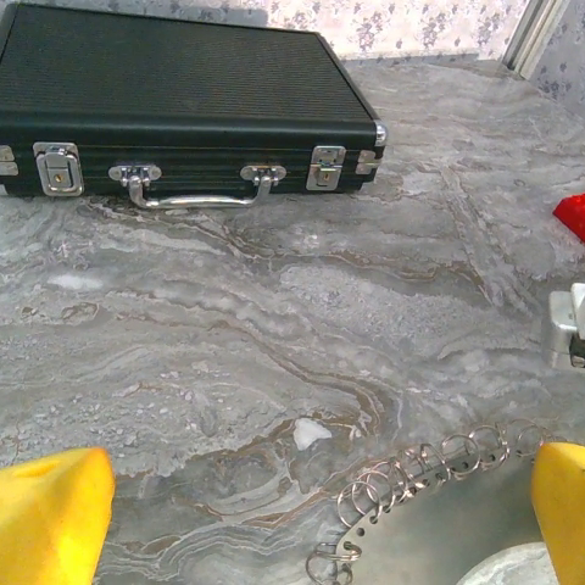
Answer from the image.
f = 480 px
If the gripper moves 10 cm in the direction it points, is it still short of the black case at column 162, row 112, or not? Yes.
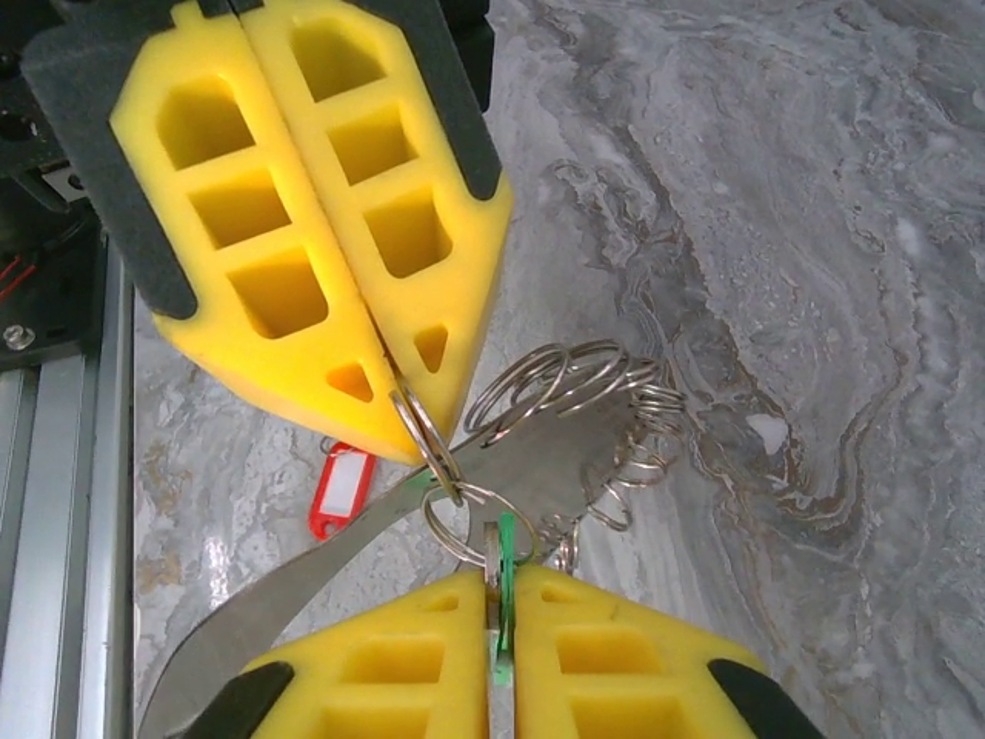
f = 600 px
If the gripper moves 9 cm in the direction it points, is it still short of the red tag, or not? Yes.
